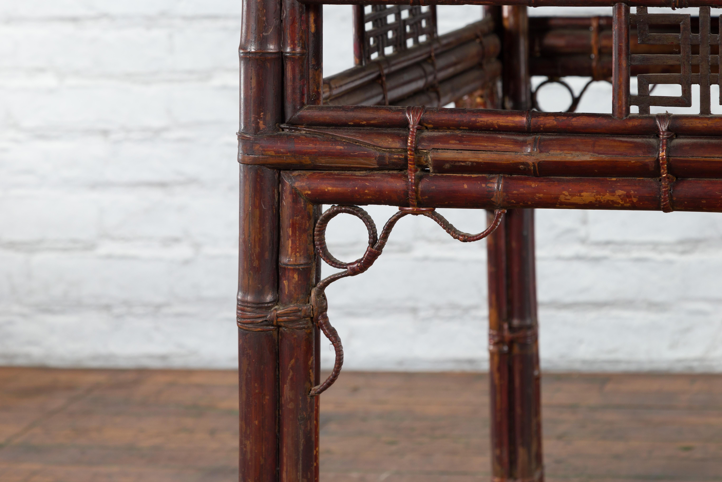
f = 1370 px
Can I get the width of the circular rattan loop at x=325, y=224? Roughly 6 centimeters
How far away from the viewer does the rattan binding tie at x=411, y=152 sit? Roughly 123 centimeters
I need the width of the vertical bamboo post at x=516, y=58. Roughly 3 centimeters
